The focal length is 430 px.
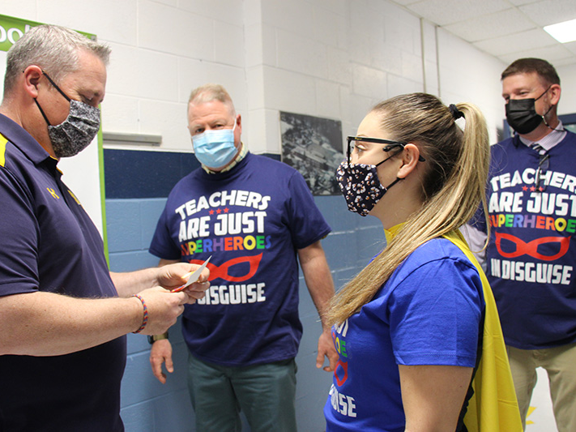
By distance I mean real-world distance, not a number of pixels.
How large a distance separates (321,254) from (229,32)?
1.32 metres

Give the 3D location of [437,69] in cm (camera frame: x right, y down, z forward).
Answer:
(139, -136, 402)

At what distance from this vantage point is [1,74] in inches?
60.2

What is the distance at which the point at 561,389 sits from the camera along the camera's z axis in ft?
6.02

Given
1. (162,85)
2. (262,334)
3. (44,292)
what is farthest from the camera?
(162,85)

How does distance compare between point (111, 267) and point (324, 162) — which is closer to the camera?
point (111, 267)

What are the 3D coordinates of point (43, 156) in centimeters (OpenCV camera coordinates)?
(-62, -15, 110)

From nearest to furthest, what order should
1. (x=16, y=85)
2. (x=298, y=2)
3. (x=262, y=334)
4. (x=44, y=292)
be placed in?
1. (x=44, y=292)
2. (x=16, y=85)
3. (x=262, y=334)
4. (x=298, y=2)

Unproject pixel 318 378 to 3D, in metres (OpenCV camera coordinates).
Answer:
(0.18, 0.98, 2.61)

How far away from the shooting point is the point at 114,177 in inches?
72.9

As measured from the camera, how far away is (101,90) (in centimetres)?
128

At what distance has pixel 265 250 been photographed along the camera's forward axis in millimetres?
1778

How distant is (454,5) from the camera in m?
3.61

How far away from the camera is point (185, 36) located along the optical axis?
2.15 m

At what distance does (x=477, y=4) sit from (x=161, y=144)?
3063mm

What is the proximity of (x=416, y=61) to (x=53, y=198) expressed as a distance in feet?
11.3

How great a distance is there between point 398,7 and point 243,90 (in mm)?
1933

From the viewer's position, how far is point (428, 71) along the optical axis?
12.8ft

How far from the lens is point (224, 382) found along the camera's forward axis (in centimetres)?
177

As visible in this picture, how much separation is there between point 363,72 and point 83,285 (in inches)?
100

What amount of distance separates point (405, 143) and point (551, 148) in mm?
1296

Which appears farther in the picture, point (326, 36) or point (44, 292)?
point (326, 36)

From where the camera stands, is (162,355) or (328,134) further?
(328,134)
